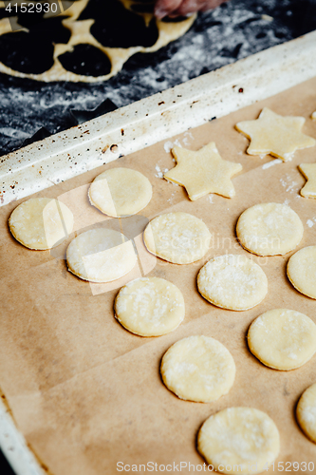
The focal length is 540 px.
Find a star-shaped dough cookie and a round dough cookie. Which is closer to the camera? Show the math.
Star-shaped dough cookie: pixel (203, 172), depth ≈ 44.2 cm
Round dough cookie: pixel (198, 369), depth ≈ 35.9 cm
Comparison: 35.9 < 44.2
Closer: round dough cookie
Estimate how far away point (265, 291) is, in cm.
39.0
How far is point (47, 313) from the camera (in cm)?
38.2
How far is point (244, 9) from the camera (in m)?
0.577
